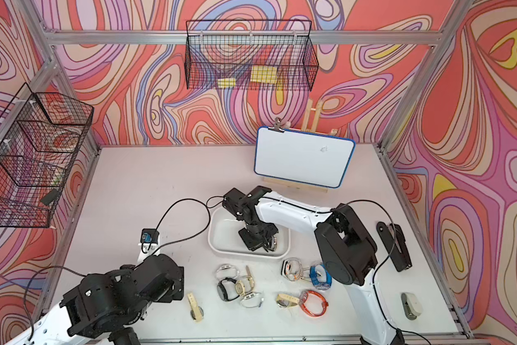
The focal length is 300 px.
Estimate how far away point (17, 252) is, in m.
0.827
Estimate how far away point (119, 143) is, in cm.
125.8
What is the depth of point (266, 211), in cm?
69.2
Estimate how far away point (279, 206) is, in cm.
66.0
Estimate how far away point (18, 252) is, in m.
0.829
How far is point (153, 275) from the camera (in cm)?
49.7
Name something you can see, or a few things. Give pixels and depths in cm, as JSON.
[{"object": "small whiteboard blue frame", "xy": [273, 150], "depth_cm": 101.0}]
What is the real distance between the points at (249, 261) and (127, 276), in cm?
46.7
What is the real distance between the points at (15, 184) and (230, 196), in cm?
54.1
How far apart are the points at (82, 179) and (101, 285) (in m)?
0.803
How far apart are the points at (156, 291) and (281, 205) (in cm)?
30.9
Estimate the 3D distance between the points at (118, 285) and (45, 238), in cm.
54.1
